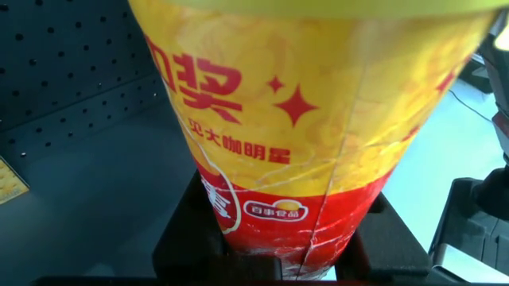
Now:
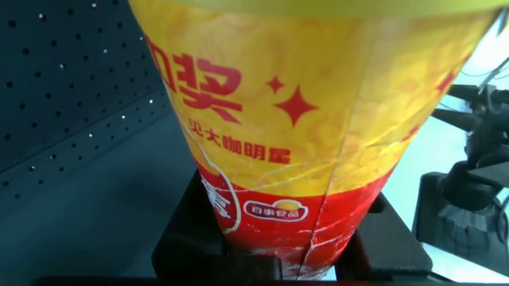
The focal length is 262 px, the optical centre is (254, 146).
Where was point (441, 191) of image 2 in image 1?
[474, 197]
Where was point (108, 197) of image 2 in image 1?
[147, 153]
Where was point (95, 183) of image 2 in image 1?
[137, 138]
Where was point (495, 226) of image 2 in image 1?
out of view
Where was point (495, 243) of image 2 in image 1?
out of view
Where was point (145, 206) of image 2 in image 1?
[180, 166]
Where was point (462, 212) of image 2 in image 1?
[494, 221]
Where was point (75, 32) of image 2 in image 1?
out of view
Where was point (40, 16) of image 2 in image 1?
out of view
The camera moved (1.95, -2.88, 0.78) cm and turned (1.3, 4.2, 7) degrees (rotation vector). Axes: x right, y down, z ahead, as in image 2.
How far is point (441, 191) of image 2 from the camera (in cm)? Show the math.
Same point in image 1: (474, 197)
Lens distortion: small
With the camera's turn undone = (474, 197) rotated by (-1.3, -4.2, -7) degrees = (448, 175)
Parallax in y = 175 - 191 = -16 px
Pixels from centre = 175 - 146 = 29 px
Depth = (focal length × move down - pixels from centre × move ahead) / parallax = (262 × (-2.88) - 29 × 0.78) / (-16) = (-754.56 - 22.62) / (-16) = -777.18 / (-16) = 48.6 cm
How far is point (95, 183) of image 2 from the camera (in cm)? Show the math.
Same point in image 1: (137, 138)
Lens distortion: small
With the camera's turn undone = (137, 138) rotated by (-1.3, -4.2, -7) degrees = (113, 160)
Parallax in y = 160 - 183 = -23 px
Pixels from centre = 160 - 146 = 14 px
Depth = (focal length × move down - pixels from centre × move ahead) / parallax = (262 × (-2.88) - 14 × 0.78) / (-23) = (-754.56 - 10.92) / (-23) = -765.48 / (-23) = 33.3 cm
